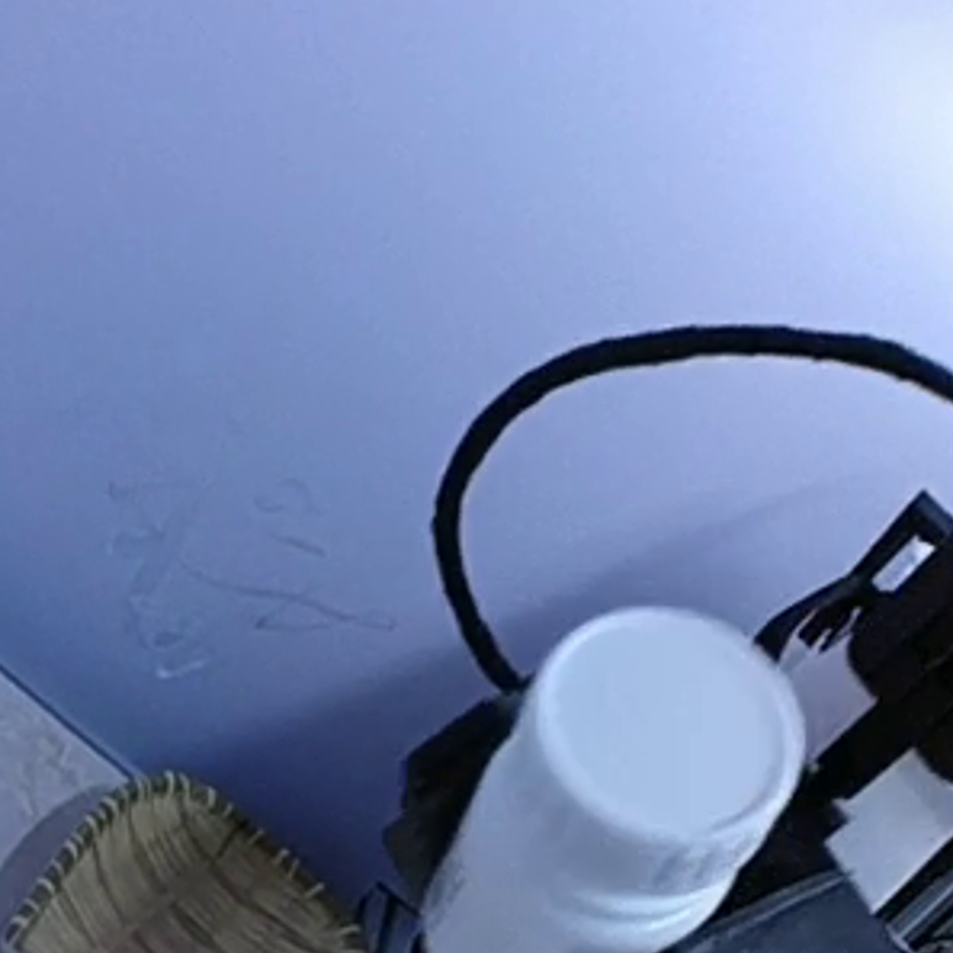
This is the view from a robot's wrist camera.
How wide is the round white cap at pixel column 669, row 729, for grasping purposes? Use a full sentence.

Side to side, the width of the round white cap at pixel column 669, row 729 is about 29 mm.

I want to know how far the round white cap at pixel column 669, row 729 is from the camera. Use a full sentence.

The round white cap at pixel column 669, row 729 lies at roughly 111 mm from the camera.

